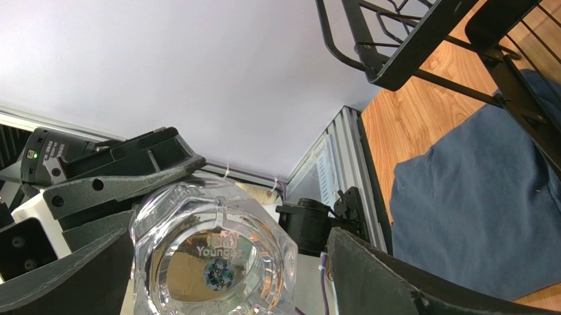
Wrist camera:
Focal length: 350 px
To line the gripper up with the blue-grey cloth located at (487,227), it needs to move 26 cm to the right.
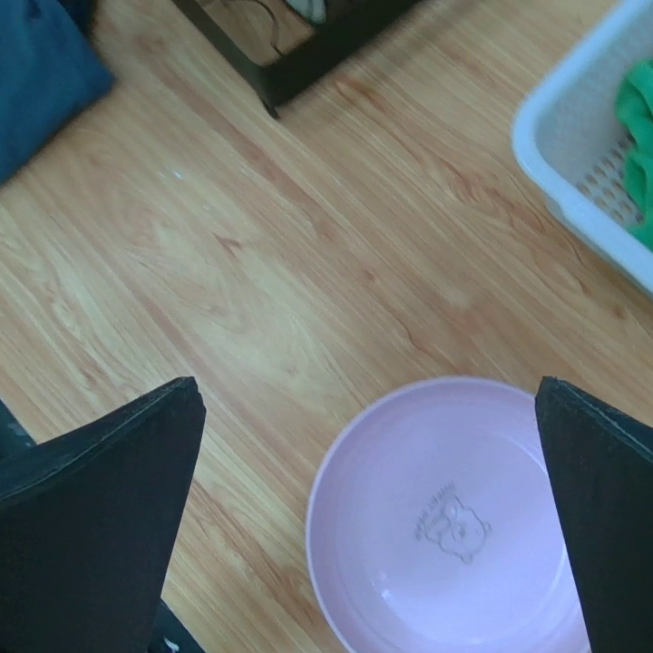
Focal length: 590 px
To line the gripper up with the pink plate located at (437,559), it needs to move 4 cm to the right.
